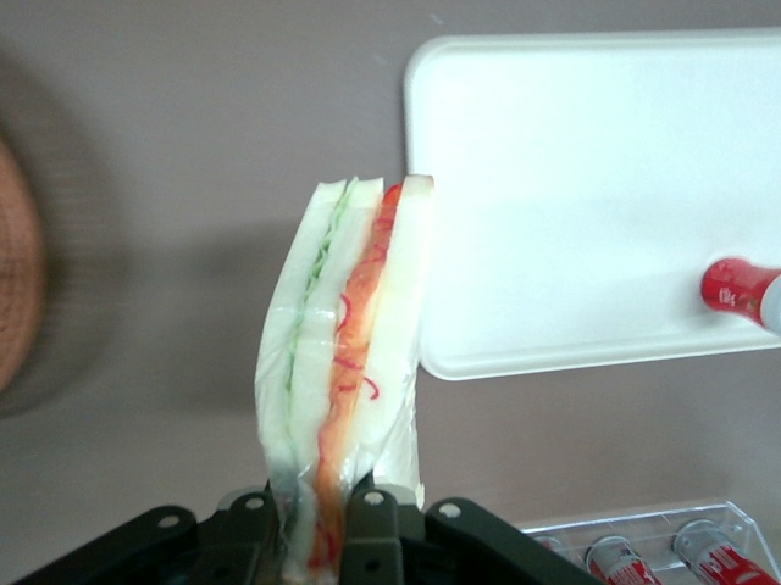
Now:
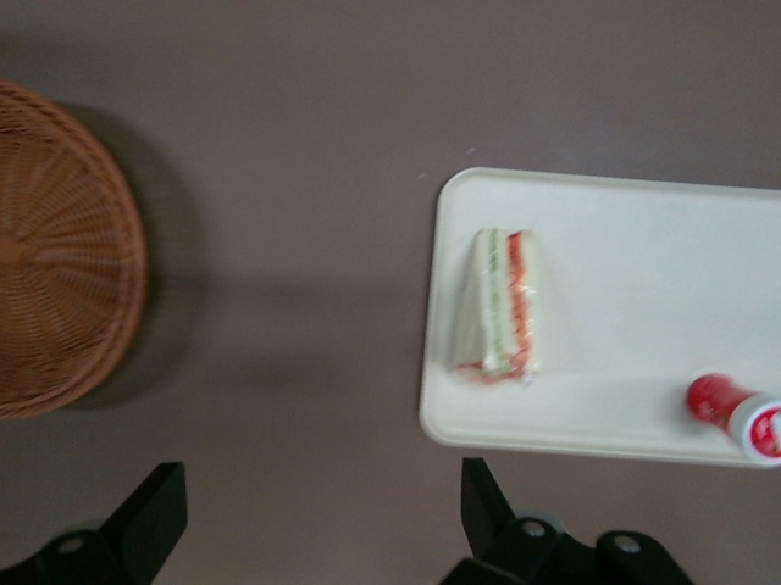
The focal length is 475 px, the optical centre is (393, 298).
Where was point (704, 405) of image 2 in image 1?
[724, 292]
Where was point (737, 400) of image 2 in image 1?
[766, 280]
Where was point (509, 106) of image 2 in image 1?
out of view
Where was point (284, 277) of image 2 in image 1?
[223, 212]
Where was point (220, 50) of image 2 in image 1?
out of view
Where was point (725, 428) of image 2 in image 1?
[756, 313]
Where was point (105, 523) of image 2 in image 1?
on the gripper
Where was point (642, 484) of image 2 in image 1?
[658, 387]
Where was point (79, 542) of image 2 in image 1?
on the gripper
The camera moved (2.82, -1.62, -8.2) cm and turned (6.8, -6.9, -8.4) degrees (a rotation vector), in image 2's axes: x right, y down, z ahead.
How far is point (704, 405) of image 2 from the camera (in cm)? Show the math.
Same point in image 1: (724, 292)
Lens distortion: small
Corrected for the turn = (724, 292) rotated by (-6.8, 6.9, 8.4) degrees = (815, 409)
Disparity in x = 815 − 704 = 111 px
Pixels from centre = 815 − 393 = 422 px
Depth = (focal length × move right − pixels from centre × move ahead) / disparity = (475 × 2.82 − 422 × (-8.2)) / 111 = (1339.5 − (-3460.4)) / 111 = 4799.9 / 111 = 43.2 cm
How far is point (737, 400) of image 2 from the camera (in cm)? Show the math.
Same point in image 1: (766, 280)
Lens distortion: small
Corrected for the turn = (766, 280) rotated by (-6.8, 6.9, 8.4) degrees = (867, 404)
Disparity in x = 867 − 737 = 130 px
Pixels from centre = 867 − 393 = 474 px
Depth = (focal length × move right − pixels from centre × move ahead) / disparity = (475 × 2.82 − 474 × (-8.2)) / 130 = (1339.5 − (-3886.8)) / 130 = 5226.3 / 130 = 40.2 cm
